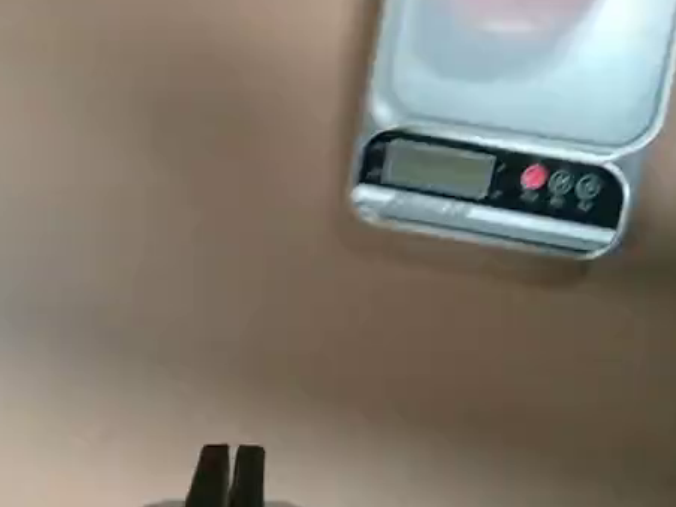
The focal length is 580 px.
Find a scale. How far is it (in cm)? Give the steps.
Pixel: (518, 99)
Edge pixels: (377, 43), (668, 97)
Span in pixels = sqrt((668 - 377)^2 + (97 - 43)^2) = 296 px
True span ≈ 14.6 cm
Distance from the camera = focal length * true span / span in pixels = 580 * 14.6 / 296 = 28.6 cm
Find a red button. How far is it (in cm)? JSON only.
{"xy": [534, 178], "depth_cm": 30.7}
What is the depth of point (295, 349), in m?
0.343
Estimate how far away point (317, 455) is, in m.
0.347
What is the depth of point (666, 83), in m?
0.284
